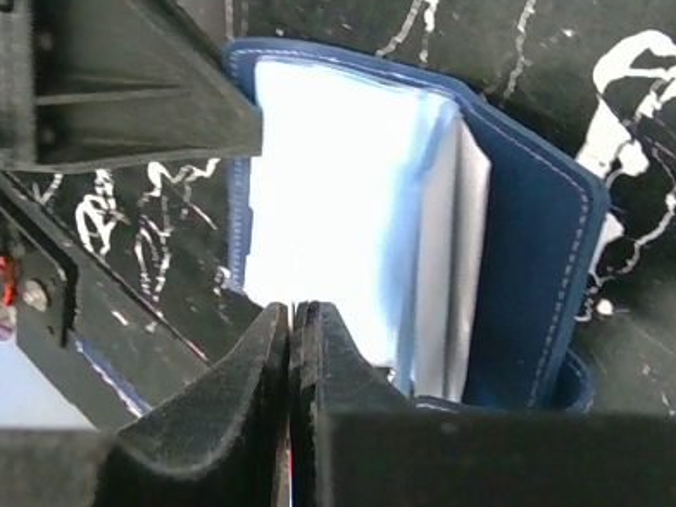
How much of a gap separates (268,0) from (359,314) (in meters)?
0.110

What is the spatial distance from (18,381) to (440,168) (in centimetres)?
40.7

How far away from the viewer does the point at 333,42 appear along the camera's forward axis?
8.49 inches

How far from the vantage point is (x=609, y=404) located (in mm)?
200

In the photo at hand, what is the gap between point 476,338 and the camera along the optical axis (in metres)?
0.208

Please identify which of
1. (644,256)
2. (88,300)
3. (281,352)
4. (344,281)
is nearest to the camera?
(281,352)

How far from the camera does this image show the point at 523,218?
0.605 feet

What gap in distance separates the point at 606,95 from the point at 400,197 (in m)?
0.062

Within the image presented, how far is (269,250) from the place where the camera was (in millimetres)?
247

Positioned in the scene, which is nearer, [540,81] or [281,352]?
[281,352]

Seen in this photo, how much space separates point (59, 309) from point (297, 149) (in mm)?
235

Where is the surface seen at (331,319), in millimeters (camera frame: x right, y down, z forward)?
(-1, 12, 128)

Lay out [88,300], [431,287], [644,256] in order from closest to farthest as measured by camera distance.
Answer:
[644,256], [431,287], [88,300]

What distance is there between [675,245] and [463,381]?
0.074 metres

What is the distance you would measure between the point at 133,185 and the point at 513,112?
189 mm

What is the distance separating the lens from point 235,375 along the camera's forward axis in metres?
0.098

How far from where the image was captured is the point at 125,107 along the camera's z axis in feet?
0.691

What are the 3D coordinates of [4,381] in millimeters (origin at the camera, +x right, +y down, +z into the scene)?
(-248, 95, 501)

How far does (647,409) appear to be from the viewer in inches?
7.62

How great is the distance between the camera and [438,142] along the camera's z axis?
0.619 ft

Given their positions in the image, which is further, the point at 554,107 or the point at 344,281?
the point at 344,281

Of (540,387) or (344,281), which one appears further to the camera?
(344,281)

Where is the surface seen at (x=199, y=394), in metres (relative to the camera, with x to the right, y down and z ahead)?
(-0.018, 0.019, 0.090)
